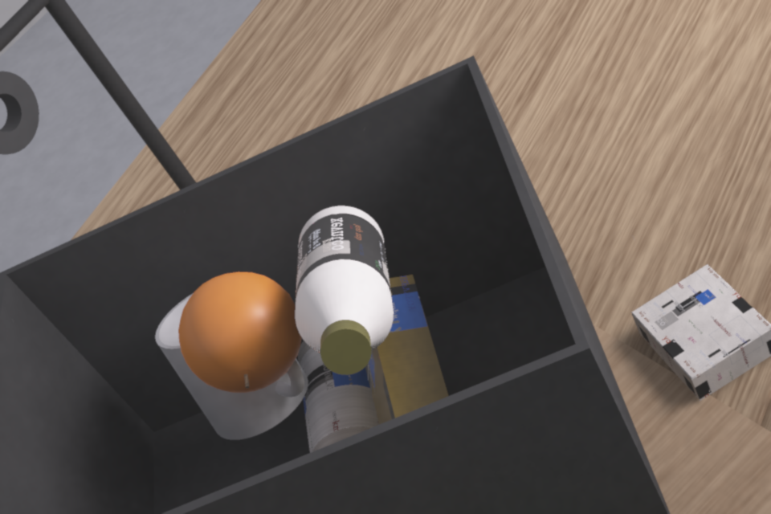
How far do you reckon the bottle located at x=343, y=288 is from the point at x=185, y=233? Answer: Measured in 3D, the distance from the bottle located at x=343, y=288 to the point at x=185, y=233 is 23 cm.
How far do you reckon the point at x=458, y=417 is from the box located at x=704, y=332? Answer: Measured in 3D, the distance from the point at x=458, y=417 to the box located at x=704, y=332 is 28 cm.
How far do you reckon the point at x=79, y=422 is from the point at x=437, y=198? Answer: Measured in 3D, the distance from the point at x=79, y=422 to the point at x=437, y=198 is 33 cm.
How far do you reckon the point at x=404, y=320 is from the point at x=320, y=327? Answer: Measured in 3D, the distance from the point at x=404, y=320 to the point at x=320, y=327 is 13 cm.
the bottle located at x=343, y=288 vs the point at x=437, y=198, which is further away Answer: Between the bottle located at x=343, y=288 and the point at x=437, y=198, the one lying at greater depth is the point at x=437, y=198.
